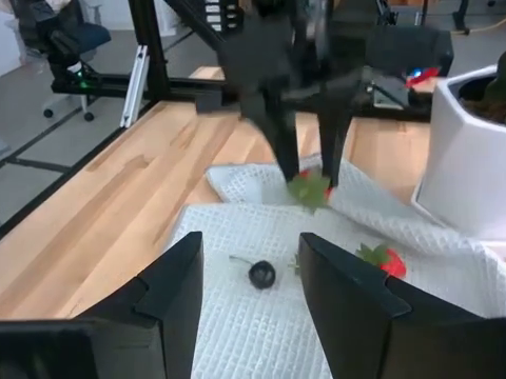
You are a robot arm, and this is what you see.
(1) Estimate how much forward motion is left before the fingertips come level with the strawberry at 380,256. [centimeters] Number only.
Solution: 17
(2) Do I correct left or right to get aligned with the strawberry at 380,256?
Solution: right
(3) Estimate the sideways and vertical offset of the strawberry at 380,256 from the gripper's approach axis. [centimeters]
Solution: right 13, then down 11
